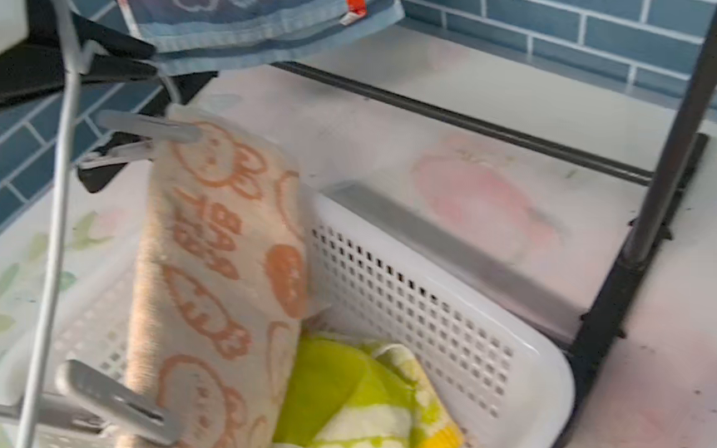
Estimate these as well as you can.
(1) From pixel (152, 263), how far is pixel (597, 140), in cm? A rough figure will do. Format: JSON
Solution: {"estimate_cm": 45}
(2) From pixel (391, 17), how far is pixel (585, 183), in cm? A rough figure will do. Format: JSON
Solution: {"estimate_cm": 24}
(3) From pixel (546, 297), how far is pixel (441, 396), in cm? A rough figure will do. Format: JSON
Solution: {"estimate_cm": 13}
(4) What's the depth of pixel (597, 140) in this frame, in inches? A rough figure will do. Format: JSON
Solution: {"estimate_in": 22}
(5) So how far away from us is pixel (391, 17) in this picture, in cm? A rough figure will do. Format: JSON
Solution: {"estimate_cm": 55}
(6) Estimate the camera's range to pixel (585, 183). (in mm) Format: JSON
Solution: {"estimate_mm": 538}
